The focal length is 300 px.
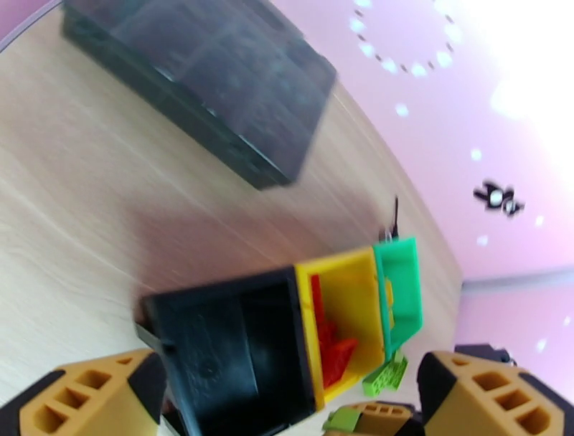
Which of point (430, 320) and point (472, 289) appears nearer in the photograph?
point (430, 320)

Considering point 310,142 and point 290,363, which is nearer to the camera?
point 290,363

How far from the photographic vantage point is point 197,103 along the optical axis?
224 millimetres

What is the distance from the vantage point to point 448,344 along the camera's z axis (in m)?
0.710

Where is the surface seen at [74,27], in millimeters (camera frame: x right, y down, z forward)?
(-189, -172, 161)

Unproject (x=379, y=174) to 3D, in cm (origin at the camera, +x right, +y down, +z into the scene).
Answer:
(16.0, -8.7, 51.8)

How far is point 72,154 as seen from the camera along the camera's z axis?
0.637 feet

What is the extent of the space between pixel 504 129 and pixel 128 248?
58.8 centimetres

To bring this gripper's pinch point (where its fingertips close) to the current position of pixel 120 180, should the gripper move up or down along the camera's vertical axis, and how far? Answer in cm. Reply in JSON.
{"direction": "up", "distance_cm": 8.5}

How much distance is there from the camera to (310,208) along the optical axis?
0.380 meters

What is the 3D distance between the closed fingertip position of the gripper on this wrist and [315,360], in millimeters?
169

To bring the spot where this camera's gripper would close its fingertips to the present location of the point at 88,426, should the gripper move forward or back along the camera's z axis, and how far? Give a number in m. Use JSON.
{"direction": "back", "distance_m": 0.048}

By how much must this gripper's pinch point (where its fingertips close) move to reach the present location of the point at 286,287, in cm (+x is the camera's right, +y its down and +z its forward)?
(-0.5, 0.2, 14.8)

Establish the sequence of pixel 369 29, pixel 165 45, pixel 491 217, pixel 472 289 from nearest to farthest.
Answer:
pixel 165 45, pixel 369 29, pixel 491 217, pixel 472 289

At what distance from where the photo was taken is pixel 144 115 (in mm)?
244

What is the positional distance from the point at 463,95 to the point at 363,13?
211 mm

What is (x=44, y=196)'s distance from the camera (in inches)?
6.88

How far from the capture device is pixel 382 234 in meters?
0.495

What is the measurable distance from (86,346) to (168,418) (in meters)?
0.094

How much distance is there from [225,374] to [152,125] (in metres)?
0.249

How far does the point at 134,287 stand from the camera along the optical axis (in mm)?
222

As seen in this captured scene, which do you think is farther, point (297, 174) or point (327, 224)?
point (327, 224)

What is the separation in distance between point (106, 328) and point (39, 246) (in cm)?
8.7

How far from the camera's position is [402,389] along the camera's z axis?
0.502 metres

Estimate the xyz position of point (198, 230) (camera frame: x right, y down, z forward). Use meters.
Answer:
(-0.085, 0.007, 0.273)

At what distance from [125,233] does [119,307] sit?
0.062 m

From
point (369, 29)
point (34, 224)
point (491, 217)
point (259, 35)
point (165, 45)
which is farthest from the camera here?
point (491, 217)
